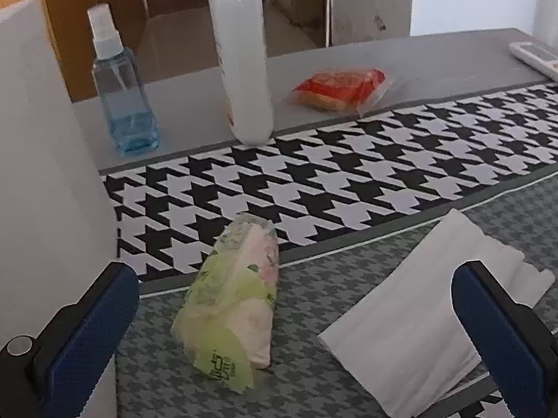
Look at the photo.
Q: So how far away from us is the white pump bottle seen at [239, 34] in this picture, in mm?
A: 251 millimetres
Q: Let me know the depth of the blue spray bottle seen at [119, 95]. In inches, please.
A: 10.9 inches
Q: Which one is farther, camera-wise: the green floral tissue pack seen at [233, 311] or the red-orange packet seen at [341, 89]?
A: the red-orange packet
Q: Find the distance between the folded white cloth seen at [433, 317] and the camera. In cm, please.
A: 16.2 centimetres
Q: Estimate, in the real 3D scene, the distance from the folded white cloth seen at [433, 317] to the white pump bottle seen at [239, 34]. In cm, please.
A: 21.2 centimetres
